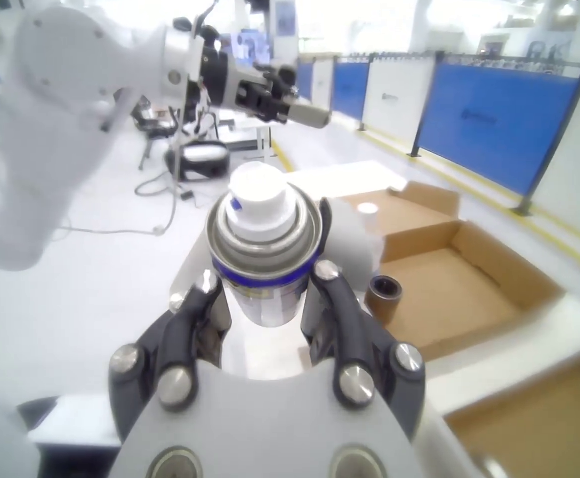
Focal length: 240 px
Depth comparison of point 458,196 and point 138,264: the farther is point 138,264.
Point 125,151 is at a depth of 3.621 m.
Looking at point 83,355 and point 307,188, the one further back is point 83,355.
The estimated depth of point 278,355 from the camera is 0.381 m.
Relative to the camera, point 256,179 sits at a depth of 0.072 m.
